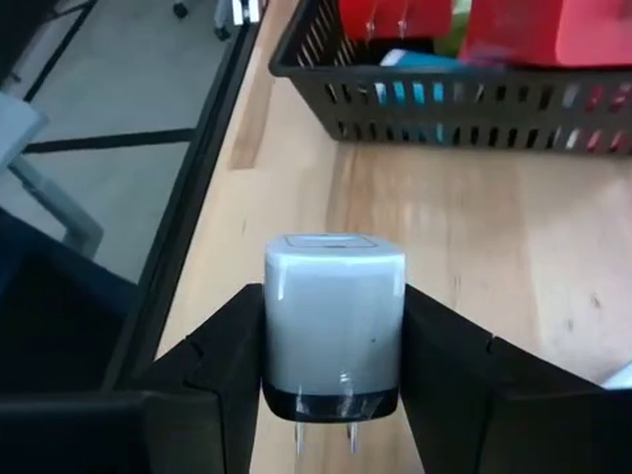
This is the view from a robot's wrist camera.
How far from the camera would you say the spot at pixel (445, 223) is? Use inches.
6.9 inches
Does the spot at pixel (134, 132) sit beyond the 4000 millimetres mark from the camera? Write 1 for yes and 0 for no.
0
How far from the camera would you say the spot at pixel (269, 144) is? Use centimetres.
22.3 centimetres
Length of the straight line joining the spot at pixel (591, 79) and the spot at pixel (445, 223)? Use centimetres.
6.7 centimetres
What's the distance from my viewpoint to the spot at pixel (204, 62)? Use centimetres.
169.6 centimetres
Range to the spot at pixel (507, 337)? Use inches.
5.8 inches
